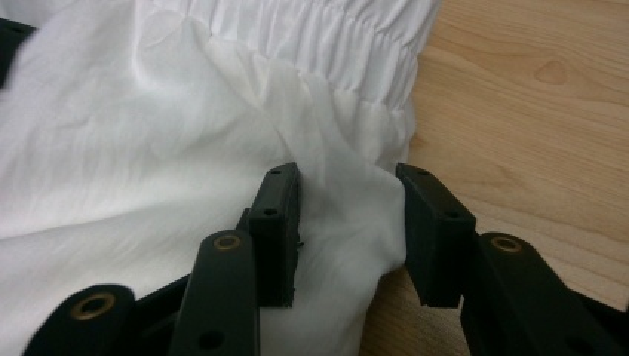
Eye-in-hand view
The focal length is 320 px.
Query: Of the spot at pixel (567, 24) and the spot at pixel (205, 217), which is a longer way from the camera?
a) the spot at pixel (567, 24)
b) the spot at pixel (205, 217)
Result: a)
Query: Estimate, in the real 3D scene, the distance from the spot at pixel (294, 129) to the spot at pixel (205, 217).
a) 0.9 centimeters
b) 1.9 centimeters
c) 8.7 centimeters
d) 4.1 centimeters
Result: d)
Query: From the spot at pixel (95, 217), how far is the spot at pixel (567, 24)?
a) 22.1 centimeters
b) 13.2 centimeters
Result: a)
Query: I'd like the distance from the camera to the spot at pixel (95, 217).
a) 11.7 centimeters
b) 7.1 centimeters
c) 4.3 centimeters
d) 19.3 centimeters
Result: a)
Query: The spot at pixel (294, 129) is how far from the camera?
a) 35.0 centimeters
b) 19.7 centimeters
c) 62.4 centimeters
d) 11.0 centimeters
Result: d)
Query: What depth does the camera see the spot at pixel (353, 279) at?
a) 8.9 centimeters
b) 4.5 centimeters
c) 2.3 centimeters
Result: a)
